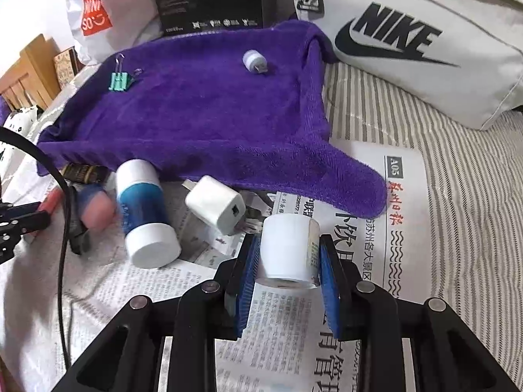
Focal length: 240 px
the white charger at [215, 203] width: 1.0 inches
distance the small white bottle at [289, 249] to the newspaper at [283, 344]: 2.7 inches
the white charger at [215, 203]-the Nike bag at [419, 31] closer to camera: the white charger
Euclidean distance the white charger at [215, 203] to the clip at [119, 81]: 10.6 inches
